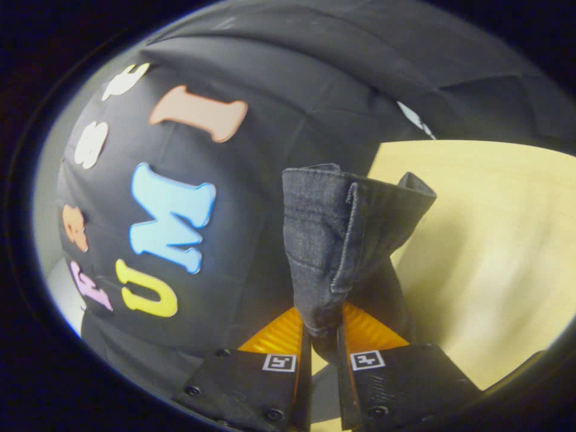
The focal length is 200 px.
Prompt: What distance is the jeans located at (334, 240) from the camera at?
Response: 69 millimeters

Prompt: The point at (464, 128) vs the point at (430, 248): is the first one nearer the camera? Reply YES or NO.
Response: NO

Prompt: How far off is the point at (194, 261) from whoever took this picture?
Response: 540 millimeters

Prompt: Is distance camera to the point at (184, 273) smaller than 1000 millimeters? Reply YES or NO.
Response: YES

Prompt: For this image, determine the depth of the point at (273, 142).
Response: 513 millimeters

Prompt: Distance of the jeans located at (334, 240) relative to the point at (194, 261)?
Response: 586 millimeters

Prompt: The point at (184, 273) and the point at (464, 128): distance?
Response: 1153 millimeters

